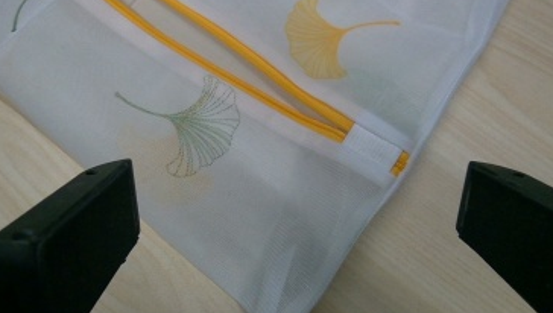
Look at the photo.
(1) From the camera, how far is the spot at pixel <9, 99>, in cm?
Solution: 17.3 centimetres
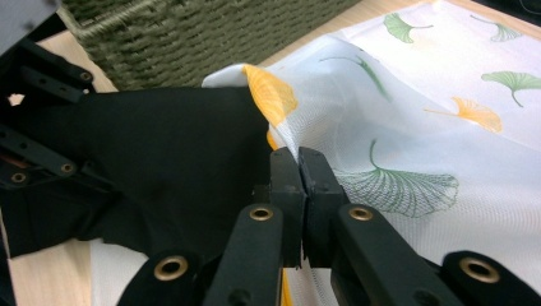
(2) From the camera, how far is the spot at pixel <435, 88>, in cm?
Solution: 27.2 centimetres
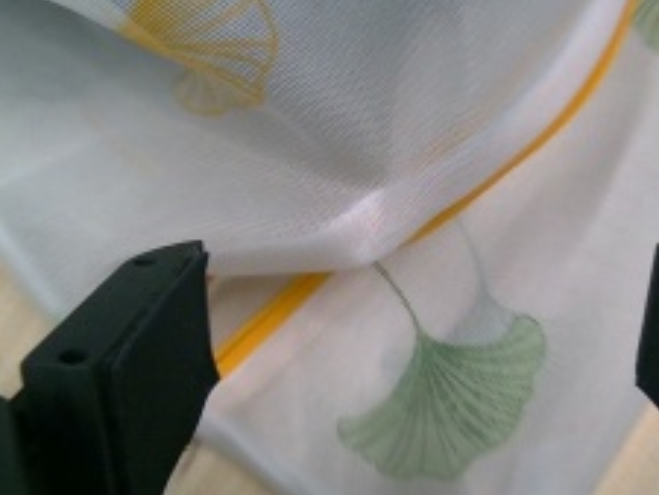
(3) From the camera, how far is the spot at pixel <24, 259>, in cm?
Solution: 16.8 centimetres
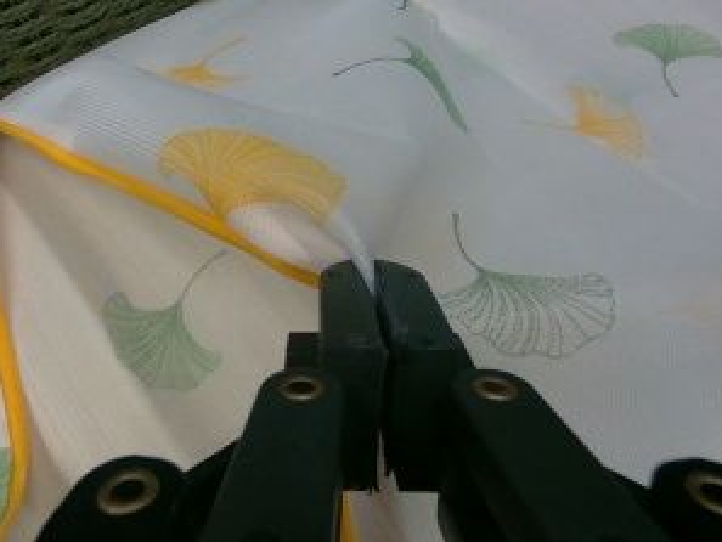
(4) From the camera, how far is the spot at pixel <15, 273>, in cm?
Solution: 20.0 centimetres
